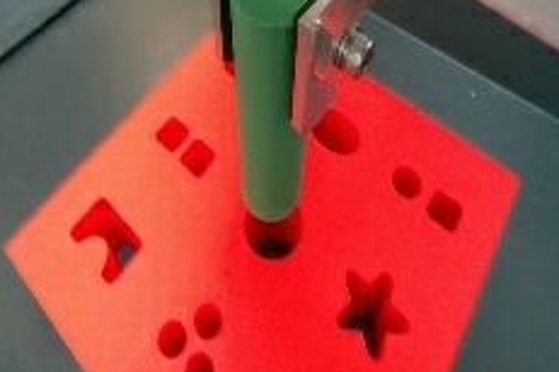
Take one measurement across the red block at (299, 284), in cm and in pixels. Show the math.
Actual size ≈ 24.3 cm
Edges: (56, 193), (459, 344)
Apparent size = √((459 − 56)² + (344 − 193)²) = 430 px
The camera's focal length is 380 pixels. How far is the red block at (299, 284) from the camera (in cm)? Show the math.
Depth = focal length × actual size ÷ apparent size = 380 × 24.3 ÷ 430 = 21.5 cm
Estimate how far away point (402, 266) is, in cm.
21.1
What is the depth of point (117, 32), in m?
0.382
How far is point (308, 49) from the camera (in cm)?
11.1
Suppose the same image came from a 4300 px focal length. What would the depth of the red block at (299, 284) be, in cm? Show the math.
Depth = focal length × actual size ÷ apparent size = 4300 × 24.3 ÷ 430 = 243.0 cm
